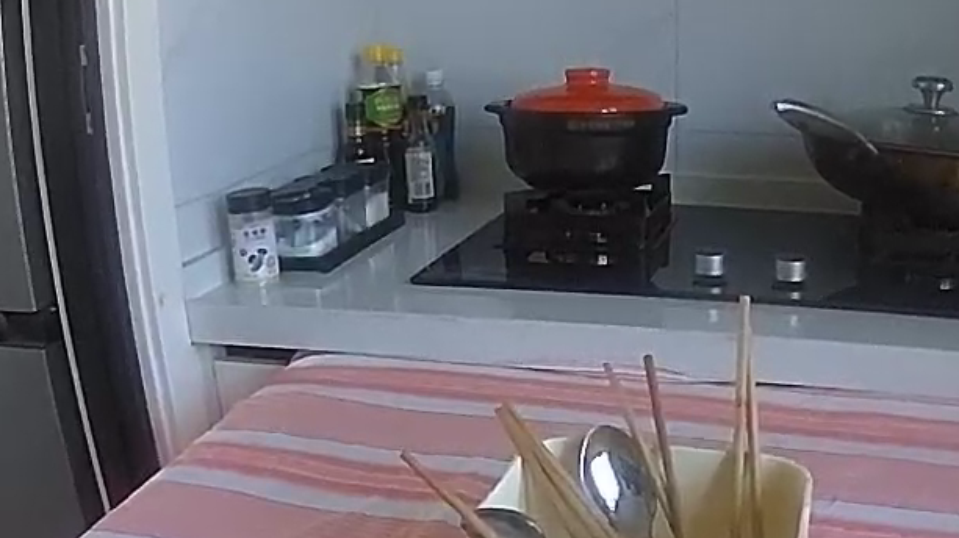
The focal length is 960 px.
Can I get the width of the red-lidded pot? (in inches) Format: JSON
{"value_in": 7.9}
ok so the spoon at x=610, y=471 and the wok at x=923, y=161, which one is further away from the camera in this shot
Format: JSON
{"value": "wok"}
